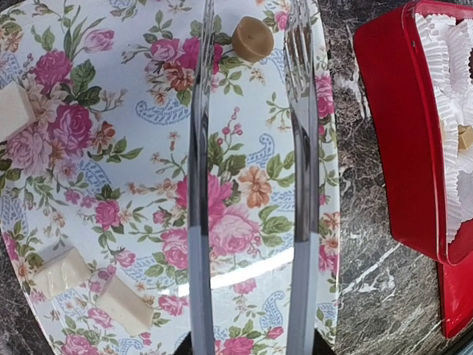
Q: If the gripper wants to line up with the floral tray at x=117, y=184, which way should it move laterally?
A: left
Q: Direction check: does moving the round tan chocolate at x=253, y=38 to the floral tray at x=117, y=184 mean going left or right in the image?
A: left
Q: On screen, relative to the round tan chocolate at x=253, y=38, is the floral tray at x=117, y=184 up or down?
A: down
